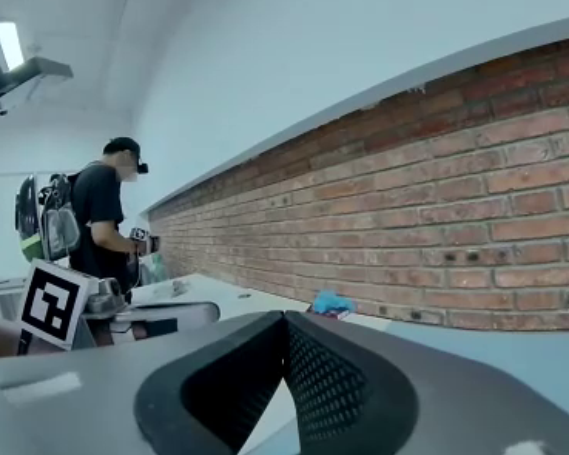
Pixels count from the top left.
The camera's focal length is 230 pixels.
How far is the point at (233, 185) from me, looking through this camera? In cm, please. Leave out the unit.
123.8

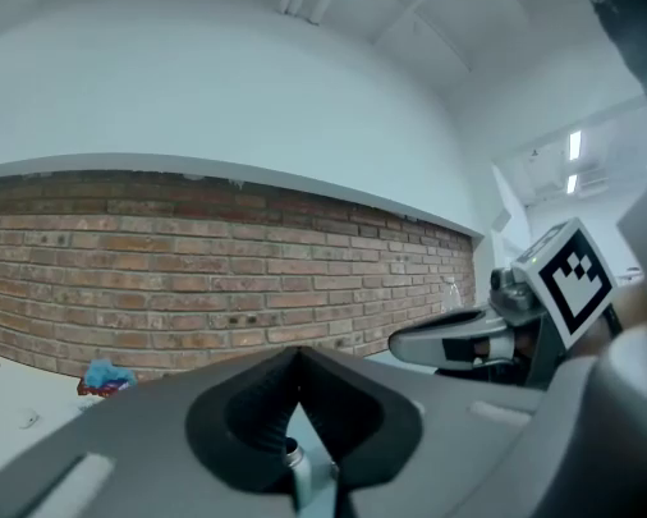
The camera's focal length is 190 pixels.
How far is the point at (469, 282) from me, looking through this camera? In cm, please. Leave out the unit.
140.8

